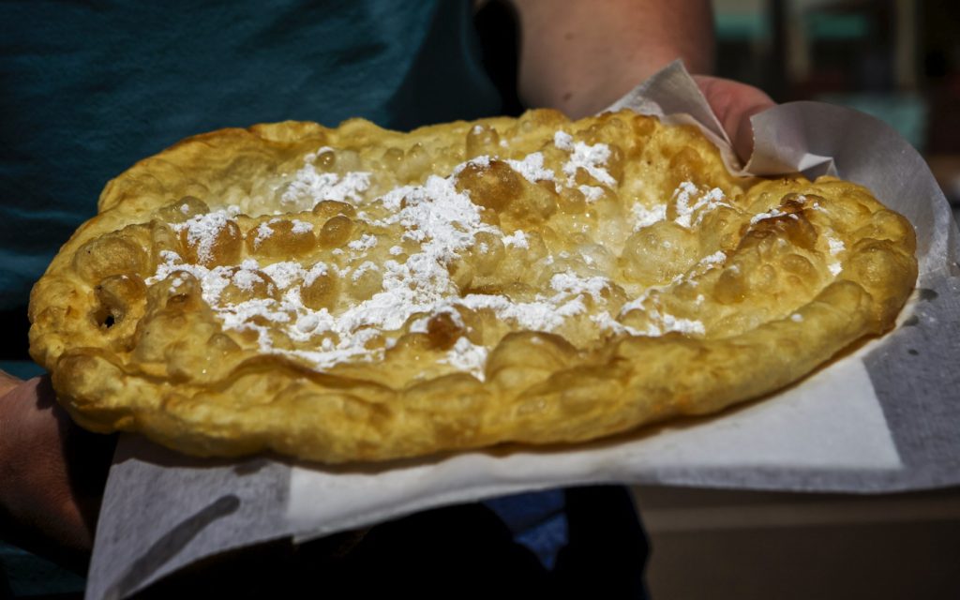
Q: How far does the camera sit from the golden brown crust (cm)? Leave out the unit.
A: 51.5
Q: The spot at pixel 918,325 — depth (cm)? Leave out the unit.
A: 47.5
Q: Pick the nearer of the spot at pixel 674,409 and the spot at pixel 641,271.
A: spot at pixel 674,409
